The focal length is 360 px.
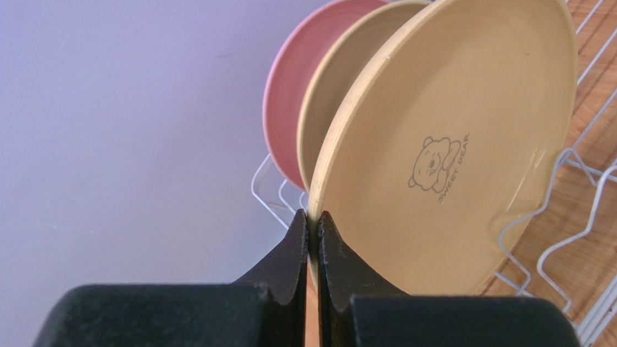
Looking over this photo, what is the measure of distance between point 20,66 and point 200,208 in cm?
22.6

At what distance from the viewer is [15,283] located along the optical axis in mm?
380

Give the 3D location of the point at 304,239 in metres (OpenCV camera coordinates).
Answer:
(-0.001, 0.020, 0.108)

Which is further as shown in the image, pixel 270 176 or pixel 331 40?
pixel 270 176

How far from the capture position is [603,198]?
11.03 inches

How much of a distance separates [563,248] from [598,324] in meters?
0.058

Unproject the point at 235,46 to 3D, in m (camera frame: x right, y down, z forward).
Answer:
(-0.082, -0.143, 0.401)

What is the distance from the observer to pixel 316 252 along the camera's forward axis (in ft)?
0.316

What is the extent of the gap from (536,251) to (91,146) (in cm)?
43.2

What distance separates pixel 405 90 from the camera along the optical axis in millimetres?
146

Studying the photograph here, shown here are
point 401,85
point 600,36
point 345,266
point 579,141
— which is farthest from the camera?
point 600,36

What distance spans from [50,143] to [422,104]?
35.8 centimetres

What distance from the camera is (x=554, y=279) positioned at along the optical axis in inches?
10.94

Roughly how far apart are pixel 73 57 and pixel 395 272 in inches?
13.53

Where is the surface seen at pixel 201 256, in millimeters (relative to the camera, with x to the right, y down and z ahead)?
(-141, 110, 476)

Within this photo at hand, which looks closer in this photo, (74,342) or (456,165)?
(74,342)

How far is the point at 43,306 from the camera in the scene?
1.320 feet

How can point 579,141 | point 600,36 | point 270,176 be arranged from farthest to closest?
point 270,176 > point 600,36 > point 579,141

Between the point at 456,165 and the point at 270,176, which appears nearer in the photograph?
the point at 456,165

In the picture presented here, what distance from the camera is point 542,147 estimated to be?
212 millimetres

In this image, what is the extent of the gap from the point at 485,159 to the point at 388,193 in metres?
0.072

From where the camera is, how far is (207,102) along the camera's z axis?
408mm

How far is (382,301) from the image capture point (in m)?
0.033
